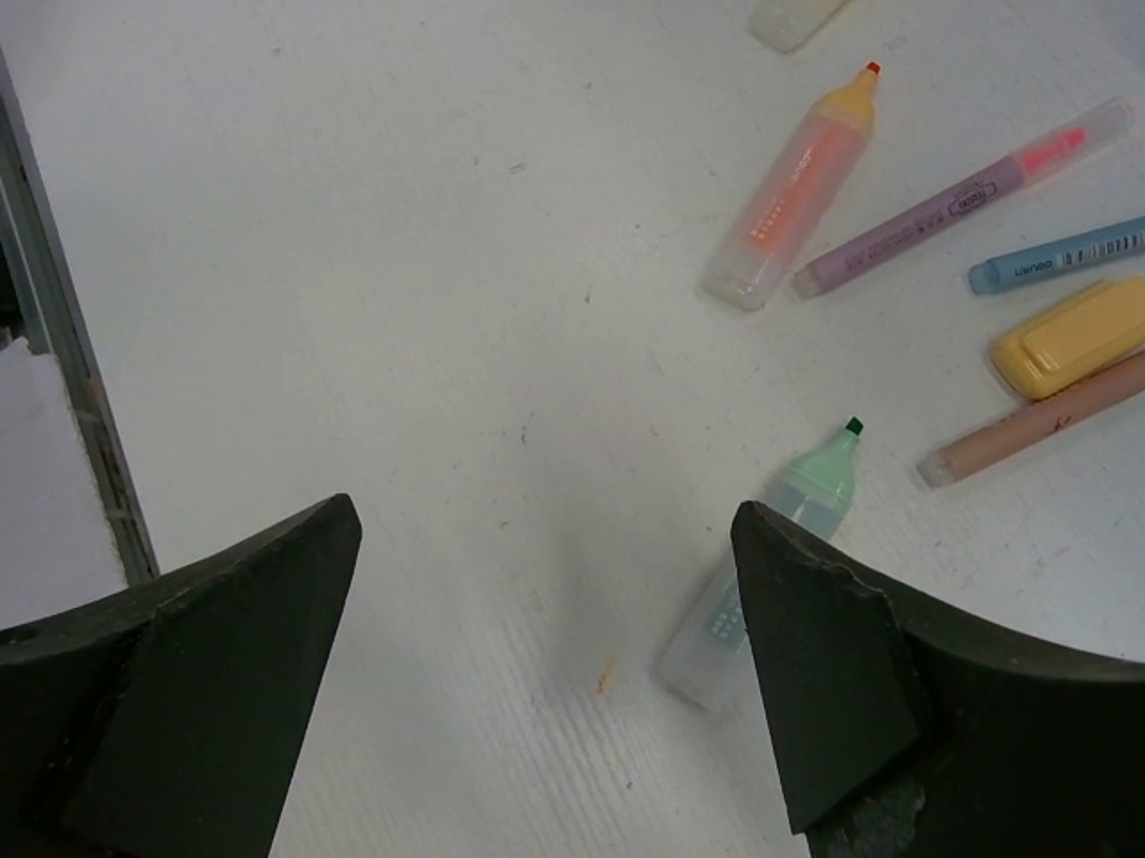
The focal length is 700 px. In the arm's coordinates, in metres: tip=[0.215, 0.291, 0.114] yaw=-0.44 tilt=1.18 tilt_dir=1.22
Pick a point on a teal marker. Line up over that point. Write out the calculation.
Teal marker: at (712, 633)
Spot straight below the gripper: (610, 564)
Gap right in the image ~ 0.033 m
Gap up in the image ~ -0.023 m
Image right, in the arm's axes = (cos(yaw), sin(yaw)) = (cos(-0.44), sin(-0.44)) = (0.905, -0.426)
Image up, in the arm's axes = (-sin(yaw), cos(yaw)) = (0.426, 0.905)
Move = gap right * image right + gap up * image up = 0.033 * (0.905, -0.426) + (-0.023) * (0.426, 0.905) = (0.020, -0.035) m
Goal = tip + move = (0.215, 0.291) + (0.020, -0.035) = (0.235, 0.256) m
Length of the move = sqrt(0.020**2 + (-0.035)**2) = 0.040 m
Lined up already (within 0.02 m)? 0.040 >= 0.02, so no
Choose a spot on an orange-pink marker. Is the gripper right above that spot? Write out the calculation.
Orange-pink marker: at (797, 188)
Spot straight below the gripper: (610, 564)
Gap right in the image ~ 0.070 m
Gap up in the image ~ 0.127 m
Image right, in the arm's axes = (cos(yaw), sin(yaw)) = (cos(-0.44), sin(-0.44)) = (0.905, -0.426)
Image up, in the arm's axes = (-sin(yaw), cos(yaw)) = (0.426, 0.905)
Move = gap right * image right + gap up * image up = 0.070 * (0.905, -0.426) + 0.127 * (0.426, 0.905) = (0.117, 0.085) m
Goal = tip + move = (0.215, 0.291) + (0.117, 0.085) = (0.332, 0.376) m
Length of the move = sqrt(0.117**2 + 0.085**2) = 0.145 m
Lined up (within 0.02 m)? 0.145 >= 0.02, so no
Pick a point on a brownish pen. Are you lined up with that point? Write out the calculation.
Brownish pen: at (1029, 429)
Spot straight below the gripper: (610, 564)
Gap right in the image ~ 0.132 m
Gap up in the image ~ 0.038 m
Image right, in the arm's axes = (cos(yaw), sin(yaw)) = (cos(-0.44), sin(-0.44)) = (0.905, -0.426)
Image up, in the arm's axes = (-sin(yaw), cos(yaw)) = (0.426, 0.905)
Move = gap right * image right + gap up * image up = 0.132 * (0.905, -0.426) + 0.038 * (0.426, 0.905) = (0.136, -0.022) m
Goal = tip + move = (0.215, 0.291) + (0.136, -0.022) = (0.351, 0.269) m
Length of the move = sqrt(0.136**2 + (-0.022)**2) = 0.138 m
Lined up (within 0.02 m)? 0.138 >= 0.02, so no
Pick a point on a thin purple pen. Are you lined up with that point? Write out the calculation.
Thin purple pen: at (956, 202)
Spot straight below the gripper: (610, 564)
Gap right in the image ~ 0.121 m
Gap up in the image ~ 0.118 m
Image right, in the arm's axes = (cos(yaw), sin(yaw)) = (cos(-0.44), sin(-0.44)) = (0.905, -0.426)
Image up, in the arm's axes = (-sin(yaw), cos(yaw)) = (0.426, 0.905)
Move = gap right * image right + gap up * image up = 0.121 * (0.905, -0.426) + 0.118 * (0.426, 0.905) = (0.160, 0.055) m
Goal = tip + move = (0.215, 0.291) + (0.160, 0.055) = (0.375, 0.346) m
Length of the move = sqrt(0.160**2 + 0.055**2) = 0.169 m
Lined up (within 0.02 m)? 0.169 >= 0.02, so no
